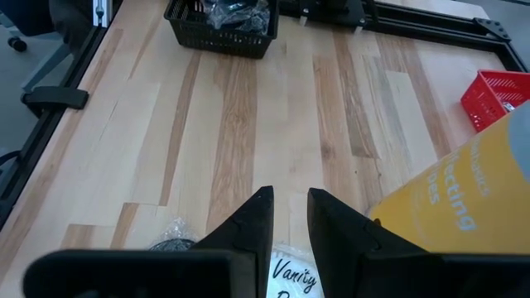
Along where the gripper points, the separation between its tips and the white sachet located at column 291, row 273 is 96 mm.
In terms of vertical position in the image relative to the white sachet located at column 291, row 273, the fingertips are further up.
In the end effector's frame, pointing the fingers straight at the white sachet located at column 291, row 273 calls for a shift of 14 mm right and 139 mm down.
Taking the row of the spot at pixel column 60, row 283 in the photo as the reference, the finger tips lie above it.
